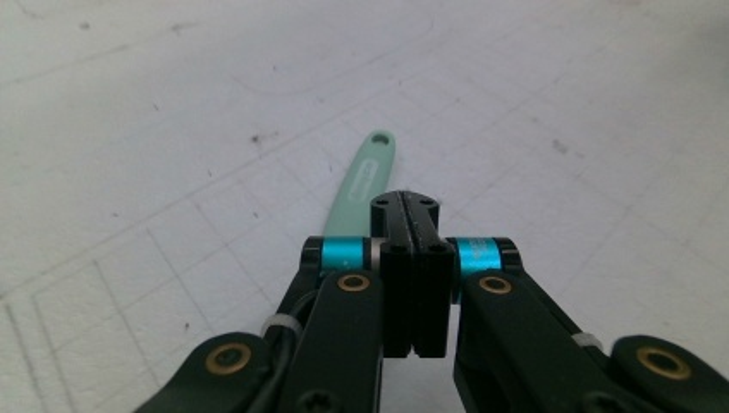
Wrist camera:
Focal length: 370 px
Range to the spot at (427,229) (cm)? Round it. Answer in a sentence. That's 8 cm.
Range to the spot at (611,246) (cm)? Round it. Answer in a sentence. That's 15 cm.
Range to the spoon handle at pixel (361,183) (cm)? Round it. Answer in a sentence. That's 15 cm.
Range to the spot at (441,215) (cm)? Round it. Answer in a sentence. That's 15 cm.
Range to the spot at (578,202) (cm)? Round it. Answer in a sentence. That's 16 cm.
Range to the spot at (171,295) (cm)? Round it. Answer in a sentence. That's 13 cm.
